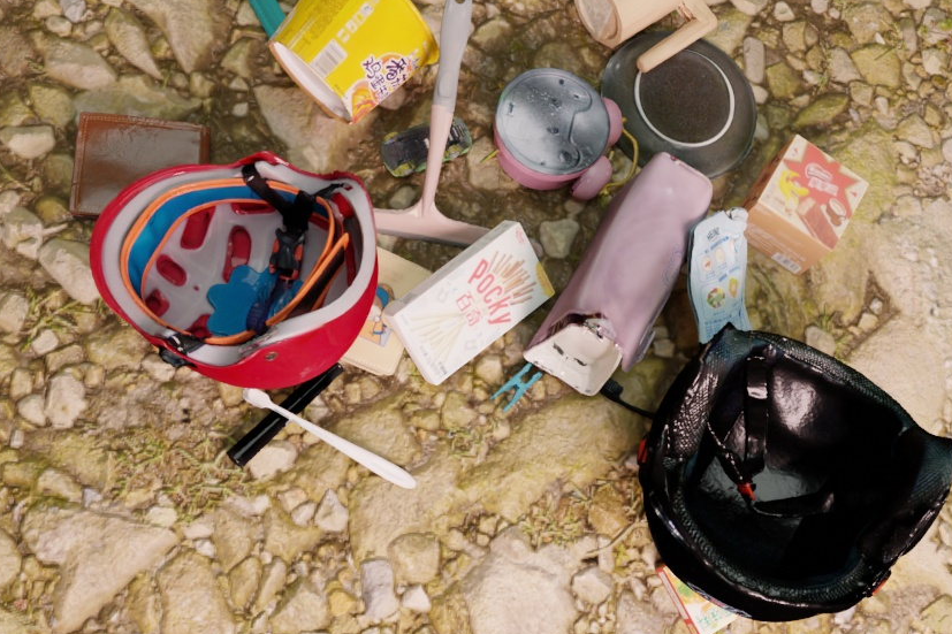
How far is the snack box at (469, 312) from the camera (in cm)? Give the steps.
Edges: (405, 350), (536, 254)
Actual size ≈ 15.5 cm
Size in the image = √((536 − 405)² + (350 − 254)²) = 162 px
Focal length ≈ 1060 px
Depth = focal length × actual size ÷ size in the image = 1060 × 15.5 ÷ 162 = 101.4 cm
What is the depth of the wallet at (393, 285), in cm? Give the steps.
Edges: (405, 259), (367, 372)
Actual size ≈ 11.4 cm
Size in the image = √((405 − 367)² + (372 − 259)²) = 119 px
Depth = focal length × actual size ÷ size in the image = 1060 × 11.4 ÷ 119 = 101.5 cm
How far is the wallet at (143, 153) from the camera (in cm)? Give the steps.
Edges: (74, 160), (209, 160)
Actual size ≈ 12.7 cm
Size in the image = 209 − 74 = 135 px
Depth = focal length × actual size ÷ size in the image = 1060 × 12.7 ÷ 135 = 99.7 cm
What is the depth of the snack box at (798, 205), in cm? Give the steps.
Edges: (834, 158), (767, 257)
Actual size ≈ 12.4 cm
Size in the image = √((834 − 767)² + (257 − 158)²) = 120 px
Depth = focal length × actual size ÷ size in the image = 1060 × 12.4 ÷ 120 = 109.5 cm
